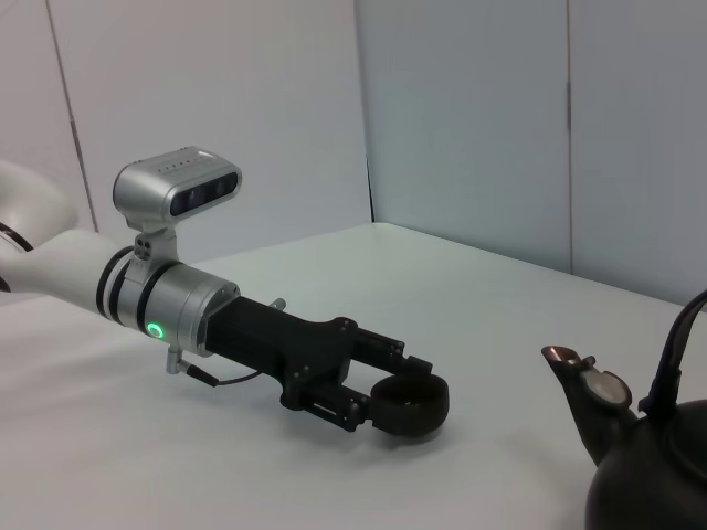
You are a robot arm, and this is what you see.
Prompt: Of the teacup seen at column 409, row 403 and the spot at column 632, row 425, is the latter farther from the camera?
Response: no

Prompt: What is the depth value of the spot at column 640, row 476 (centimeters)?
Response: roughly 25.6 centimeters

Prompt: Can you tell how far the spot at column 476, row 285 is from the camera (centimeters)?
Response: roughly 72.6 centimeters

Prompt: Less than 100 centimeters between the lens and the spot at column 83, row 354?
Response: yes

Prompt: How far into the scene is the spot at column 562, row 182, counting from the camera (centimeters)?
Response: roughly 72.1 centimeters

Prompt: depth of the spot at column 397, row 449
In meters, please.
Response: roughly 0.433 meters

